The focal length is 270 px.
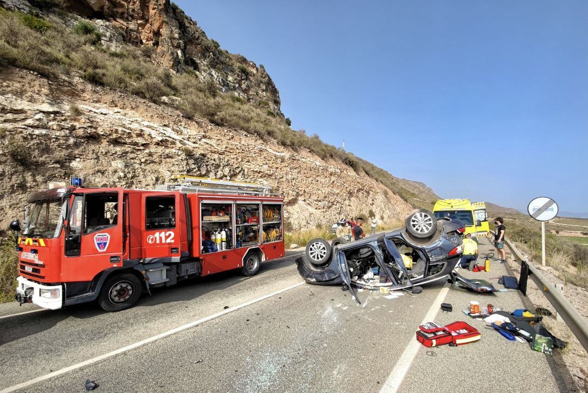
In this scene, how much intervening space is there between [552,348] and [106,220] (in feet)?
25.5

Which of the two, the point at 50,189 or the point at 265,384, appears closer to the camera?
the point at 265,384

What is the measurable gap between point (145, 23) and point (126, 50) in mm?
5092

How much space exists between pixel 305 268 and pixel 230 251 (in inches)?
86.7

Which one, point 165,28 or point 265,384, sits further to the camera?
point 165,28

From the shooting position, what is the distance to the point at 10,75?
10.2 metres

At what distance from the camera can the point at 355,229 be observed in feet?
31.7

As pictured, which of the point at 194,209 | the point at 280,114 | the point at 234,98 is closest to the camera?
the point at 194,209

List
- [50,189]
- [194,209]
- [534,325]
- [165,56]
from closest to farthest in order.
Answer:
[534,325] → [50,189] → [194,209] → [165,56]

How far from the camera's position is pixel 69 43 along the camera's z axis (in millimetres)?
14391

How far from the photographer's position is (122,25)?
20125 mm

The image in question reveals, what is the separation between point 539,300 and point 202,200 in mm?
7931

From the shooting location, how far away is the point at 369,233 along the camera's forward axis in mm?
22047

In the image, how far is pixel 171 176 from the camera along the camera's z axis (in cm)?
1250

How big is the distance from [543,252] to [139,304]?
11267 mm

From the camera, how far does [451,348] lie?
3.63 m

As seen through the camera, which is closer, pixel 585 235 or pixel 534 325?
pixel 534 325

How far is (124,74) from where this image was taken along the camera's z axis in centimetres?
1479

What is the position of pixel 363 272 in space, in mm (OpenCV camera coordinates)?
(1741, 1911, 6676)

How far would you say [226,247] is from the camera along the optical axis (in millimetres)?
7559

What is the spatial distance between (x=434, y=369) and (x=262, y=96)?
3539cm

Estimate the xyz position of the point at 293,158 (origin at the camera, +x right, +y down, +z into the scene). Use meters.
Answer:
(-0.02, -2.92, 20.72)

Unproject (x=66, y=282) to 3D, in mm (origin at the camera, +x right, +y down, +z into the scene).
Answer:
(-4036, 1514, 4715)
